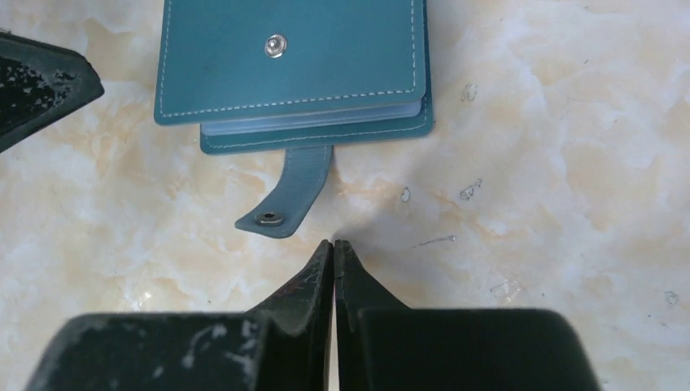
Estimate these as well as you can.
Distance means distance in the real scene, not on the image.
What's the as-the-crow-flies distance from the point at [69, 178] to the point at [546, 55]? roughly 23.5 cm
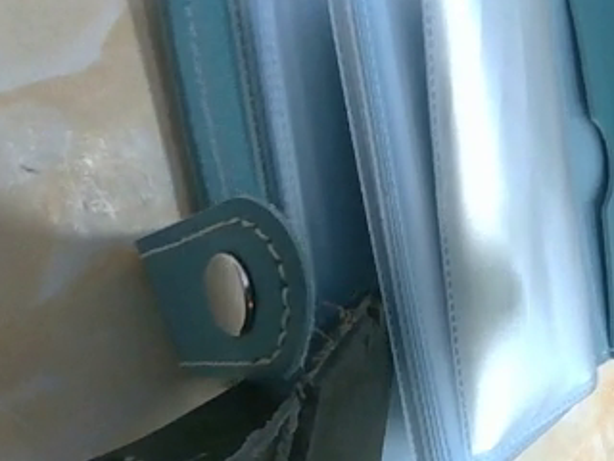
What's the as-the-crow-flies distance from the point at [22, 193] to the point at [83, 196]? roughly 0.8 cm
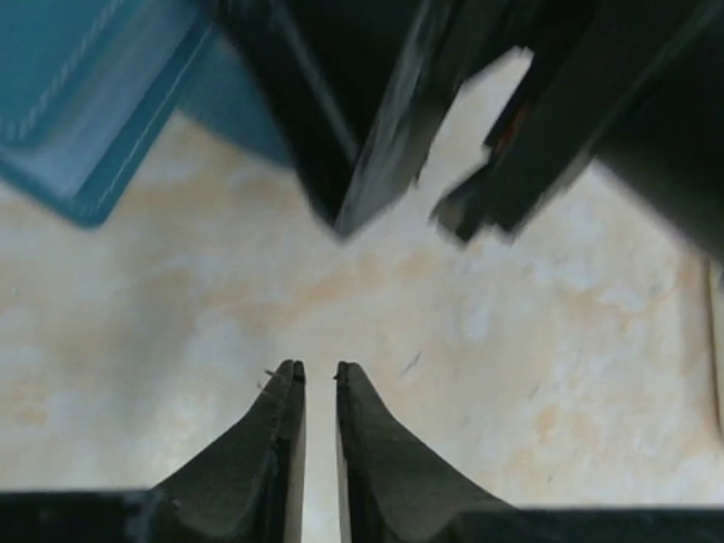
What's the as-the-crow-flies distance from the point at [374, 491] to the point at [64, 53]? roughly 8.5 cm
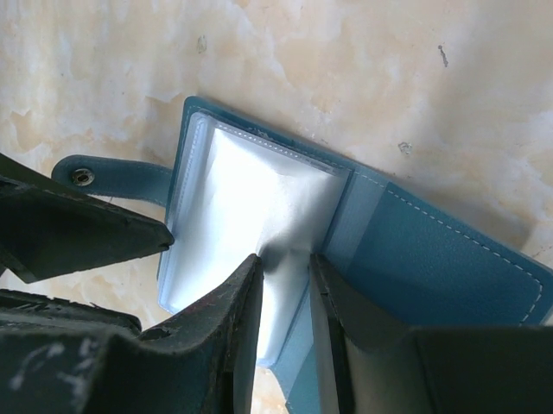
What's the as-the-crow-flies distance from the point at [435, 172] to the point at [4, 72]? roughly 30.3 cm
